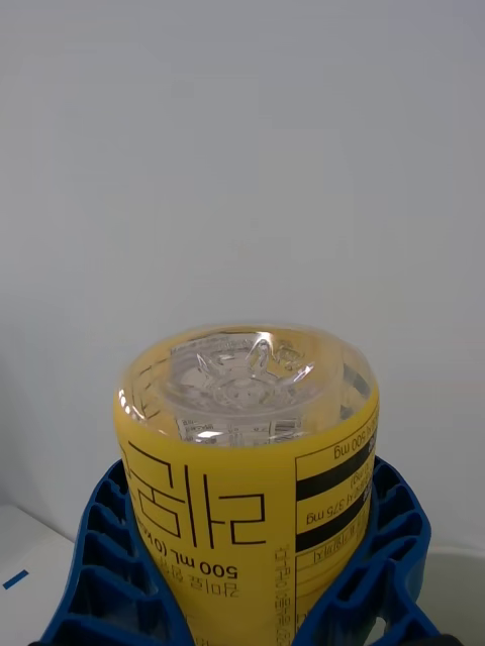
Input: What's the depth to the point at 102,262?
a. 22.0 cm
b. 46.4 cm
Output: b
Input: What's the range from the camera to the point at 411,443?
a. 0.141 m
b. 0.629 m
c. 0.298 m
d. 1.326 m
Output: c
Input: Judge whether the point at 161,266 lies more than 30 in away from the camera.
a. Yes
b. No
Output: b
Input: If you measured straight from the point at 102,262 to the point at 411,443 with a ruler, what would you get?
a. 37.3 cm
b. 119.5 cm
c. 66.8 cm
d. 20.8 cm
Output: a
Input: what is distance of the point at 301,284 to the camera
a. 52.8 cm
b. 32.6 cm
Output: b
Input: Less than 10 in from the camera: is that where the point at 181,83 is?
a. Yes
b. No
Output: b
